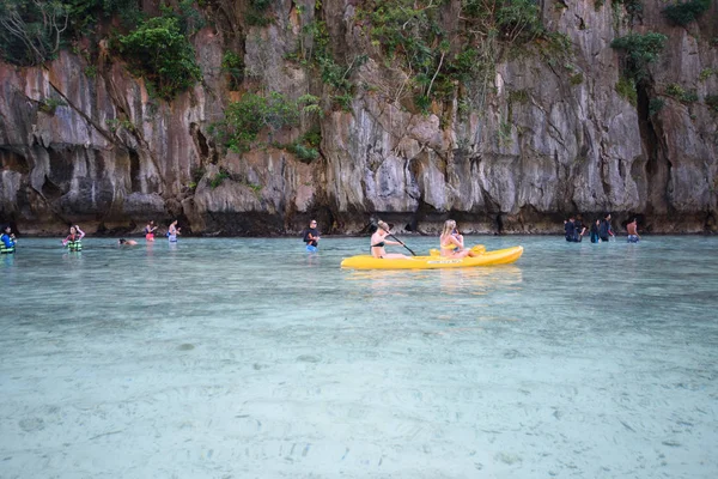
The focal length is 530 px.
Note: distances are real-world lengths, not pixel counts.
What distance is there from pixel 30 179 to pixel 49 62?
18.6 ft

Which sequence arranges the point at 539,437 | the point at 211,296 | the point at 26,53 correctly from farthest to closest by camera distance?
the point at 26,53 → the point at 211,296 → the point at 539,437

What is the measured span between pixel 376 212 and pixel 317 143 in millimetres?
4902

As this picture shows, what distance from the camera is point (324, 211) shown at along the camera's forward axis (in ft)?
94.6

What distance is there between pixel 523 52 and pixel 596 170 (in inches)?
301

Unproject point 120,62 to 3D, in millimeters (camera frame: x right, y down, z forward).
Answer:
(-11927, -8818, 26422)

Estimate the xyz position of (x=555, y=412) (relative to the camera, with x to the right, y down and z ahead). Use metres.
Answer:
(1.05, 0.93, 2.83)

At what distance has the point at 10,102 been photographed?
24.8m

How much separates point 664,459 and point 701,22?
1470 inches

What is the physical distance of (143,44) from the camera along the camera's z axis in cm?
2498

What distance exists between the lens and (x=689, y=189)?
29.7 meters

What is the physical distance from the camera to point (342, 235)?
1093 inches

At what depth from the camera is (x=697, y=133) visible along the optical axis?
29.9 metres

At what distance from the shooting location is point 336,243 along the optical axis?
805 inches

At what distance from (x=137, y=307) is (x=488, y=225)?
25.7 metres

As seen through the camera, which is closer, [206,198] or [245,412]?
[245,412]

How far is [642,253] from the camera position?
14.9 m

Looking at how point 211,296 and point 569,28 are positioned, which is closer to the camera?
point 211,296

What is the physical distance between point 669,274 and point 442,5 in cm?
2343

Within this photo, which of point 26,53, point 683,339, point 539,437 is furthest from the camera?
point 26,53

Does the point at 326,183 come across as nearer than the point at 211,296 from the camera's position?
No

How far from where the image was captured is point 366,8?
27.9 m

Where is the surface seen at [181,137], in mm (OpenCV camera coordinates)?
(-9219, -5308, 27438)
